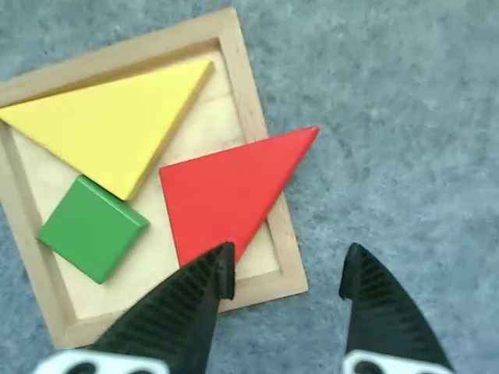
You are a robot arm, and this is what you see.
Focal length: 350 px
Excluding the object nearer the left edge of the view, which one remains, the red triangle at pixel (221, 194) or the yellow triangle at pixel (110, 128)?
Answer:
the red triangle
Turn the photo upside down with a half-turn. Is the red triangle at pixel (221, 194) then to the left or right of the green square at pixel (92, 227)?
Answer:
left
